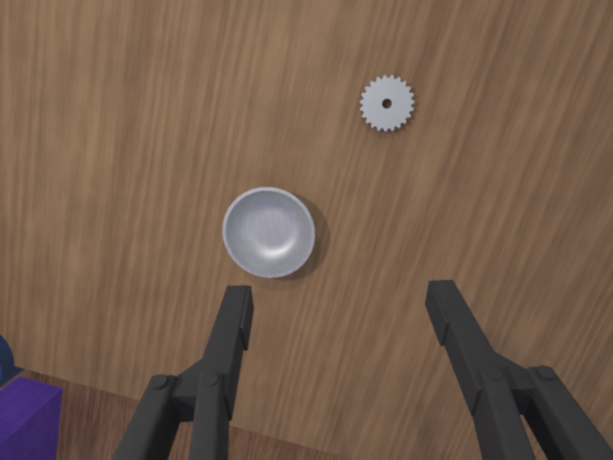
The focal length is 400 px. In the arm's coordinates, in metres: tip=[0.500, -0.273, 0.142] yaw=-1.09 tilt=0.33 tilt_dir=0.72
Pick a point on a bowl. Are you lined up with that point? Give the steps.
Bowl: pixel (268, 232)
Spot straight below the gripper: (341, 201)
Gap right in the image ≈ -0.069 m
Gap up in the image ≈ -0.028 m
Image right, in the arm's axes = (cos(yaw), sin(yaw)) = (cos(-1.09), sin(-1.09)) = (0.462, -0.887)
Image up, in the arm's axes = (-sin(yaw), cos(yaw)) = (0.887, 0.462)
Move = gap right · image right + gap up · image up = -0.069 · (0.462, -0.887) + (-0.028) · (0.887, 0.462) = (-0.057, 0.048) m
Goal = tip + move = (0.500, -0.273) + (-0.057, 0.048) = (0.443, -0.225) m
Distance to move = √((-0.057)² + 0.048²) = 0.075 m
Lined up (within 0.02 m)? 0.075 ≥ 0.02, so no
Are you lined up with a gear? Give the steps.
Gear: pixel (389, 93)
Spot straight below the gripper: (341, 201)
Gap right in the image ≈ 0.042 m
Gap up in the image ≈ 0.094 m
Image right, in the arm's axes = (cos(yaw), sin(yaw)) = (cos(-1.09), sin(-1.09)) = (0.462, -0.887)
Image up, in the arm's axes = (-sin(yaw), cos(yaw)) = (0.887, 0.462)
Move = gap right · image right + gap up · image up = 0.042 · (0.462, -0.887) + 0.094 · (0.887, 0.462) = (0.103, 0.006) m
Goal = tip + move = (0.500, -0.273) + (0.103, 0.006) = (0.603, -0.267) m
Distance to move = √(0.103² + 0.006²) = 0.103 m
Lined up (within 0.02 m)? 0.103 ≥ 0.02, so no
